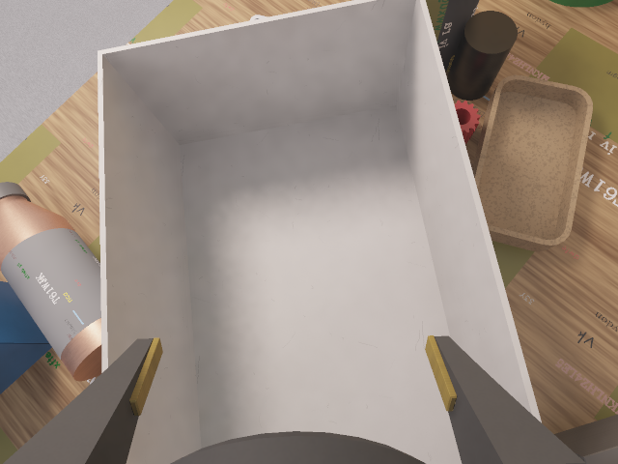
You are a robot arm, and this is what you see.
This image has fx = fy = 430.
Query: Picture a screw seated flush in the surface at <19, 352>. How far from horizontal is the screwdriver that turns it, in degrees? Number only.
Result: 0
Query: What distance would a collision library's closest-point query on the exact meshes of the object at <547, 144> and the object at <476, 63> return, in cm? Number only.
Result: 0.5
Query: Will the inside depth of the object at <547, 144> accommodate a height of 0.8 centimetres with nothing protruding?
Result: yes
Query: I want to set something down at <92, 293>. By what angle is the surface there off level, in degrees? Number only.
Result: 45
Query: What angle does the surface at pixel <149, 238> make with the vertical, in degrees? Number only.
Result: 0
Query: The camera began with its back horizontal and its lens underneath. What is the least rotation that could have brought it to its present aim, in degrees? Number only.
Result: 16
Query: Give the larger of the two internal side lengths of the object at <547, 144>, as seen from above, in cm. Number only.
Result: 11.6
